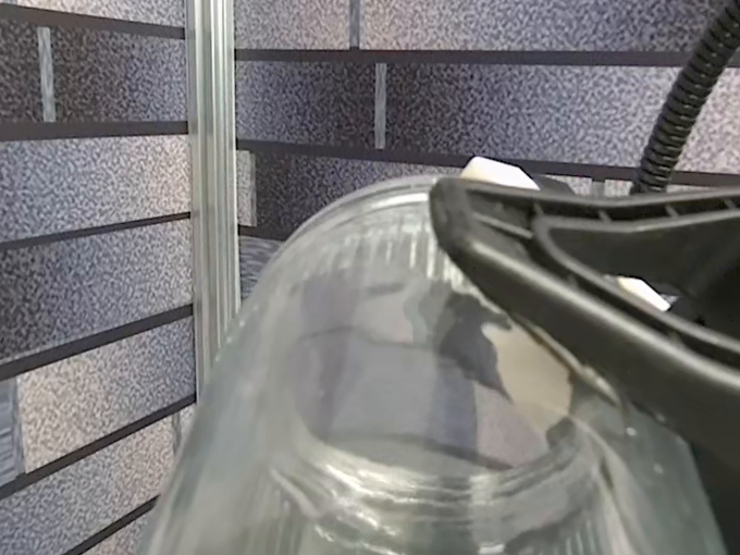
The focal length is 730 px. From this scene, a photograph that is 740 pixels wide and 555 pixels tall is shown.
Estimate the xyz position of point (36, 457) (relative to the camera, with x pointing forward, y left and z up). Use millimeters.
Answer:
(647, 281, -143)

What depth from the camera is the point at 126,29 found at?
2.206 feet

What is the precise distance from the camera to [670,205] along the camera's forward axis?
0.395 feet

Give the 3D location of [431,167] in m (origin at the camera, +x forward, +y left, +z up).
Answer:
(0.657, -0.058, 0.093)

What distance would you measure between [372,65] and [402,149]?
0.250 feet

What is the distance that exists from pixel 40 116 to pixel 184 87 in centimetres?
16.4

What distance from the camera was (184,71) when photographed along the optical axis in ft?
2.418

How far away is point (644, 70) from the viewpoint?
552 millimetres

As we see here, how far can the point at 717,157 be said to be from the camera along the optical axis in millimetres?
539

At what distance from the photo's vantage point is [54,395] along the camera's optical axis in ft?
2.153

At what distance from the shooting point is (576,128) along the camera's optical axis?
23.10 inches

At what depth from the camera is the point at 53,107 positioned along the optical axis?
2.028 ft

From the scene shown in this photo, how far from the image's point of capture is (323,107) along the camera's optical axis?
0.702 metres

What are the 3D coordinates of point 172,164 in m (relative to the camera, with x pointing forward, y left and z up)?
(0.743, 0.193, 0.105)
